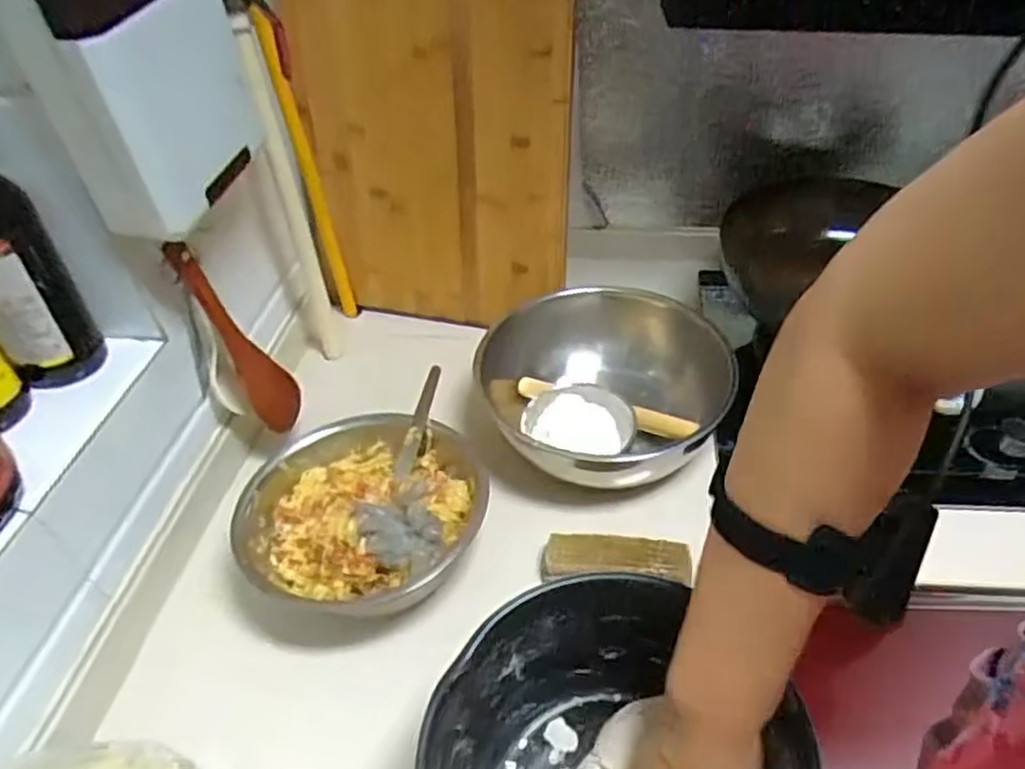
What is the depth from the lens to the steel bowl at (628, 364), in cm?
79.8
